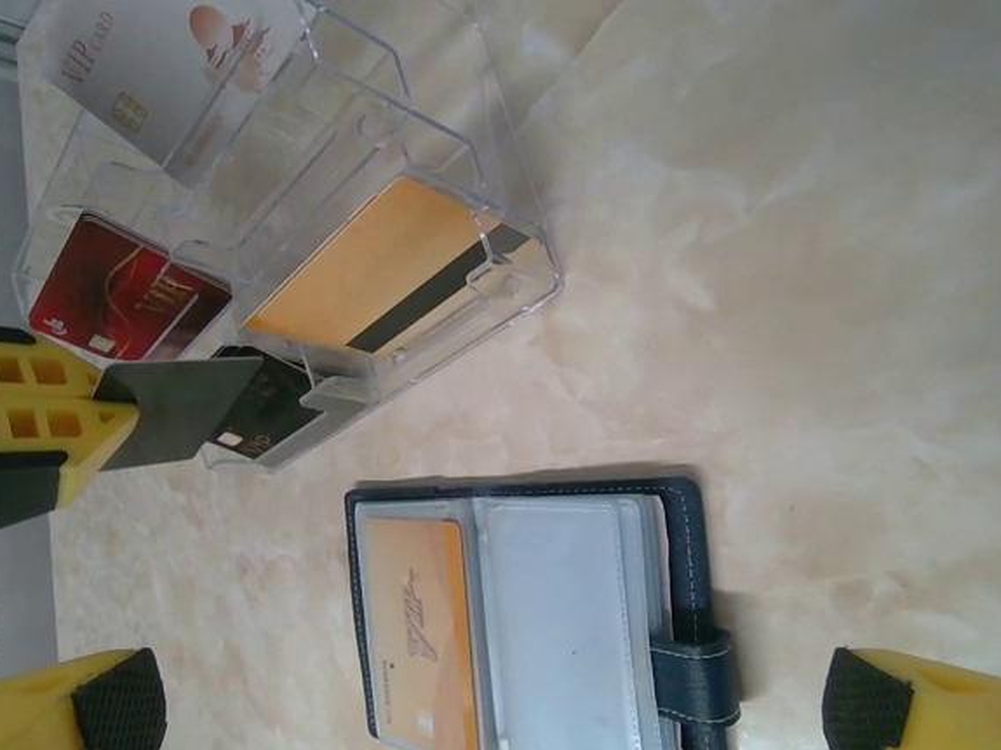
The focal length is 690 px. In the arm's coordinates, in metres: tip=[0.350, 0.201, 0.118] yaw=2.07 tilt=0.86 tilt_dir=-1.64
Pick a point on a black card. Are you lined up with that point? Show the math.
Black card: at (195, 409)
Where the gripper would land, going straight down: (791, 557)
Offset right in the image ~ -0.197 m
Offset up in the image ~ 0.038 m
Image right, in the arm's axes = (cos(yaw), sin(yaw)) = (cos(2.07), sin(2.07)) = (-0.479, 0.878)
Image up, in the arm's axes = (-sin(yaw), cos(yaw)) = (-0.878, -0.479)
Move = offset right * image right + offset up * image up = -0.197 * (-0.479, 0.878) + 0.038 * (-0.878, -0.479) = (0.061, -0.191) m
Goal = tip + move = (0.350, 0.201) + (0.061, -0.191) = (0.411, 0.010) m
Length of the move = sqrt(0.061**2 + (-0.191)**2) = 0.201 m
Lined up (within 0.02 m)? 0.201 >= 0.02, so no
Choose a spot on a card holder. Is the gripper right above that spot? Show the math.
Card holder: at (683, 522)
Where the gripper would land, going straight down: (791, 557)
Offset right in the image ~ -0.026 m
Offset up in the image ~ 0.007 m
Image right, in the arm's axes = (cos(yaw), sin(yaw)) = (cos(2.07), sin(2.07)) = (-0.479, 0.878)
Image up, in the arm's axes = (-sin(yaw), cos(yaw)) = (-0.878, -0.479)
Move = offset right * image right + offset up * image up = -0.026 * (-0.479, 0.878) + 0.007 * (-0.878, -0.479) = (0.006, -0.026) m
Goal = tip + move = (0.350, 0.201) + (0.006, -0.026) = (0.356, 0.175) m
Length of the move = sqrt(0.006**2 + (-0.026)**2) = 0.027 m
Lined up (within 0.02 m)? 0.027 >= 0.02, so no
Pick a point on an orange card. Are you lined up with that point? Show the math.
Orange card: at (418, 636)
Where the gripper would land, going straight down: (791, 557)
Offset right in the image ~ -0.130 m
Offset up in the image ~ -0.046 m
Image right, in the arm's axes = (cos(yaw), sin(yaw)) = (cos(2.07), sin(2.07)) = (-0.479, 0.878)
Image up, in the arm's axes = (-sin(yaw), cos(yaw)) = (-0.878, -0.479)
Move = offset right * image right + offset up * image up = -0.130 * (-0.479, 0.878) + (-0.046) * (-0.878, -0.479) = (0.103, -0.092) m
Goal = tip + move = (0.350, 0.201) + (0.103, -0.092) = (0.453, 0.109) m
Length of the move = sqrt(0.103**2 + (-0.092)**2) = 0.138 m
Lined up (within 0.02 m)? 0.138 >= 0.02, so no
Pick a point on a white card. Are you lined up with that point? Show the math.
White card: at (161, 61)
Where the gripper would land, going straight down: (791, 557)
Offset right in the image ~ -0.145 m
Offset up in the image ~ 0.139 m
Image right, in the arm's axes = (cos(yaw), sin(yaw)) = (cos(2.07), sin(2.07)) = (-0.479, 0.878)
Image up, in the arm's axes = (-sin(yaw), cos(yaw)) = (-0.878, -0.479)
Move = offset right * image right + offset up * image up = -0.145 * (-0.479, 0.878) + 0.139 * (-0.878, -0.479) = (-0.053, -0.194) m
Goal = tip + move = (0.350, 0.201) + (-0.053, -0.194) = (0.297, 0.007) m
Length of the move = sqrt((-0.053)**2 + (-0.194)**2) = 0.201 m
Lined up (within 0.02 m)? 0.201 >= 0.02, so no
